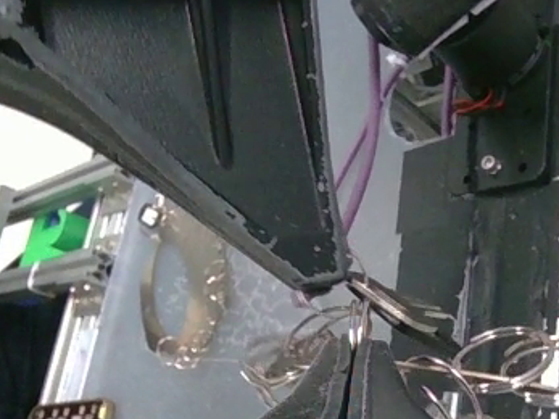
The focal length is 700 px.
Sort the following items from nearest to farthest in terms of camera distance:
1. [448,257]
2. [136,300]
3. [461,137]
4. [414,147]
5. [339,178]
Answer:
[448,257] < [461,137] < [414,147] < [339,178] < [136,300]

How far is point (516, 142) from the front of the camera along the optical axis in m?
0.43

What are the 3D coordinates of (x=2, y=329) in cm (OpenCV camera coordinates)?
(-38.4, 17.1, 103.6)

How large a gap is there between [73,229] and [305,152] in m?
0.73

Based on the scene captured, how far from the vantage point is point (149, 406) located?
614mm

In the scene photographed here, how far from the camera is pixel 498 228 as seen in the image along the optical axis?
421mm

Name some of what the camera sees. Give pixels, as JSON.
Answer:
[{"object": "small ring there", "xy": [353, 340]}]

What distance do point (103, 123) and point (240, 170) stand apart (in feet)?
0.10

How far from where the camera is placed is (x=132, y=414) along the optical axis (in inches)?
24.73

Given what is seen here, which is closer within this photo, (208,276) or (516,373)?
(516,373)

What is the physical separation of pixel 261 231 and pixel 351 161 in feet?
1.29

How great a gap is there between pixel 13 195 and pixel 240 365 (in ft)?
1.82

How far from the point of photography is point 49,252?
87.6cm

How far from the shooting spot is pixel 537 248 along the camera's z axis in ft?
1.30

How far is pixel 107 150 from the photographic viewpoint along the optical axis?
0.17 metres

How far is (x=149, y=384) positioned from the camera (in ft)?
2.06

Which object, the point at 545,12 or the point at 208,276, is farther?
the point at 208,276

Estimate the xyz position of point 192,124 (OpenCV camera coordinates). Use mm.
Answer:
(-18, -18, 158)
